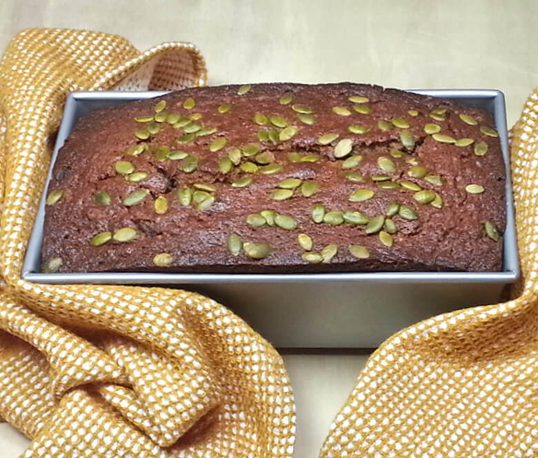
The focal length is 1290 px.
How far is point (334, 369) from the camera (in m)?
0.651
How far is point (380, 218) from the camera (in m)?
0.612
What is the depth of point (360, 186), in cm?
62.5
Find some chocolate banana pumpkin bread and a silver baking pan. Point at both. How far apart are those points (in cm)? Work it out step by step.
Chocolate banana pumpkin bread: at (280, 182), depth ≈ 62.8 cm
Silver baking pan: at (315, 293), depth ≈ 60.7 cm
Offset in the image plane ≈ 5.5 cm
Depth offset = 62.8 − 60.7 = 2.1 cm
Total distance = √(offset in the image plane² + depth offset²) = √(5.5² + 2.1²) = 5.9 cm
